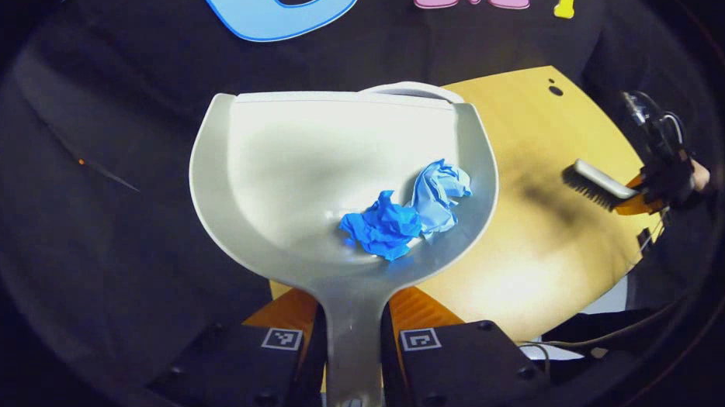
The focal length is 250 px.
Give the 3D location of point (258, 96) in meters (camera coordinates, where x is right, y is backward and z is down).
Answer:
(-0.071, -0.144, -0.082)

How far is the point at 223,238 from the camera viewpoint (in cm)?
11.5

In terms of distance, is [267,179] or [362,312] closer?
[362,312]

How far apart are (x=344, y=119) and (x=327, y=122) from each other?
0.035 ft

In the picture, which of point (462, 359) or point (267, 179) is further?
point (267, 179)

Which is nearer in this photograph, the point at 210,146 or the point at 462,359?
the point at 462,359

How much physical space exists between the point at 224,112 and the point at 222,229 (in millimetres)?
89

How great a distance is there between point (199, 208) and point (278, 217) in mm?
48

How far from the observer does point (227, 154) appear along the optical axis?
0.141 m

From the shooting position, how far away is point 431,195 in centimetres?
15.5

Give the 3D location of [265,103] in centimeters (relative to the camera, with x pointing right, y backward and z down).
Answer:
(-6.5, -14.4, -7.5)

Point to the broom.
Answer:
(593, 181)

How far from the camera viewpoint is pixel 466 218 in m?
0.147

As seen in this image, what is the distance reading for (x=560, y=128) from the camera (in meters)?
0.272

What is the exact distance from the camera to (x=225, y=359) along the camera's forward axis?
54mm

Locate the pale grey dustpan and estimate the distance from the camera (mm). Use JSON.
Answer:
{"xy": [290, 175], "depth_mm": 147}

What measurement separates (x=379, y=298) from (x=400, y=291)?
0.015 meters

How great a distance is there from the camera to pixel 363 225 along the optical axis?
14.9 cm

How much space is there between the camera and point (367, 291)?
0.114 metres
